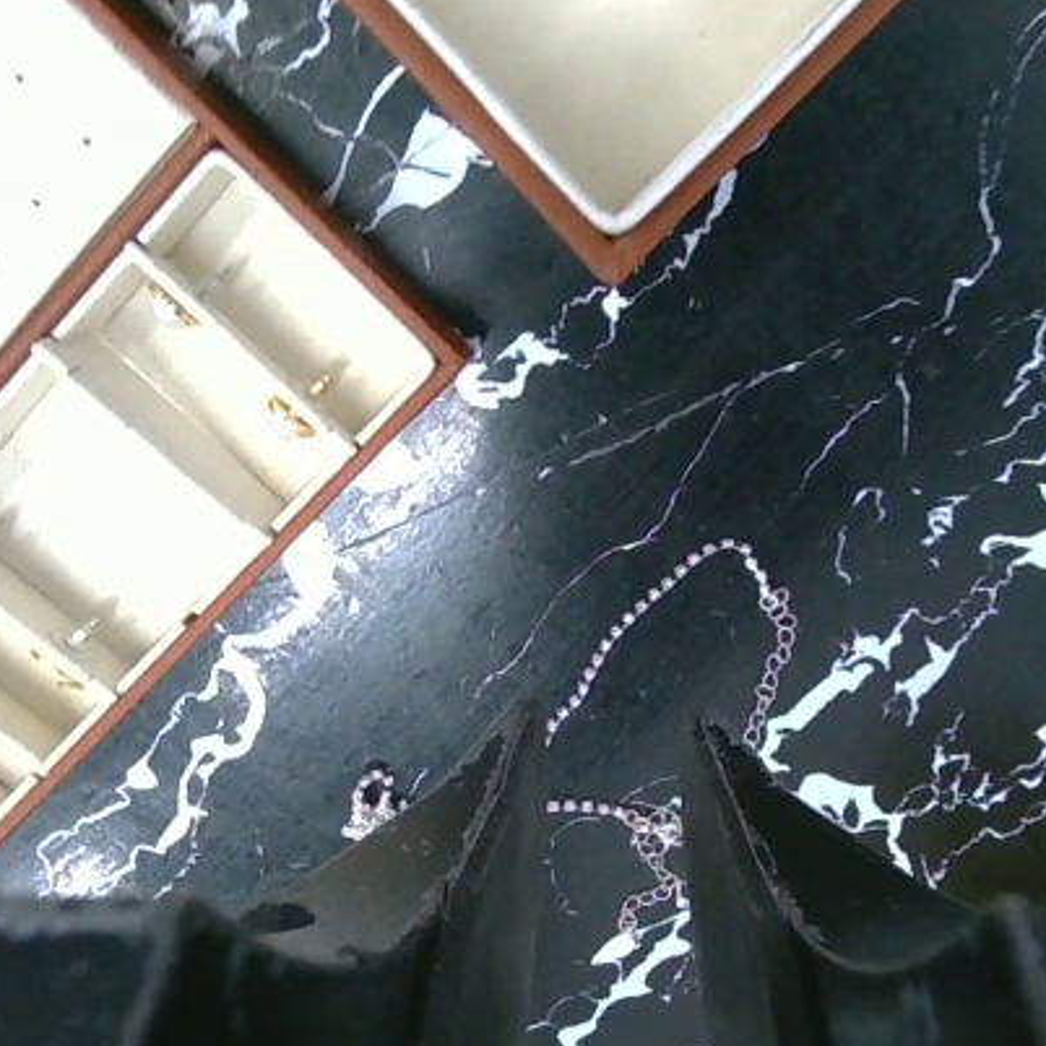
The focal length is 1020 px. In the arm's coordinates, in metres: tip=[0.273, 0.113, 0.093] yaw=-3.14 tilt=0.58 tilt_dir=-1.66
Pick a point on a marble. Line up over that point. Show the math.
Marble: at (1036, 357)
Going straight down, the gripper lands at: (590, 564)
Error right in the picture: about 0.099 m
Error up in the picture: about 0.046 m
Picture right, in the arm's axes = (cos(yaw), sin(yaw)) = (cos(-3.14), sin(-3.14)) = (-1.000, -0.002)
Picture up, in the arm's axes = (-sin(yaw), cos(yaw)) = (0.002, -1.000)
Move = error right * picture right + error up * picture up = 0.099 * (-1.000, -0.002) + 0.046 * (0.002, -1.000) = (-0.099, -0.046) m
New position = tip + move = (0.273, 0.113) + (-0.099, -0.046) = (0.174, 0.067) m
Length of the move = sqrt((-0.099)^2 + (-0.046)^2) = 0.109 m
Lined up before moving (within 0.02 m)? 0.109 >= 0.02, so no
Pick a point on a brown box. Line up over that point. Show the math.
Brown box: at (94, 357)
Going straight down, the gripper lands at: (590, 564)
Error right in the picture: about -0.096 m
Error up in the picture: about 0.048 m
Picture right, in the arm's axes = (cos(yaw), sin(yaw)) = (cos(-3.14), sin(-3.14)) = (-1.000, -0.002)
Picture up, in the arm's axes = (-sin(yaw), cos(yaw)) = (0.002, -1.000)
Move = error right * picture right + error up * picture up = -0.096 * (-1.000, -0.002) + 0.048 * (0.002, -1.000) = (0.096, -0.048) m
New position = tip + move = (0.273, 0.113) + (0.096, -0.048) = (0.369, 0.065) m
Length of the move = sqrt(0.096^2 + (-0.048)^2) = 0.107 m
Lined up before moving (within 0.02 m)? 0.107 >= 0.02, so no
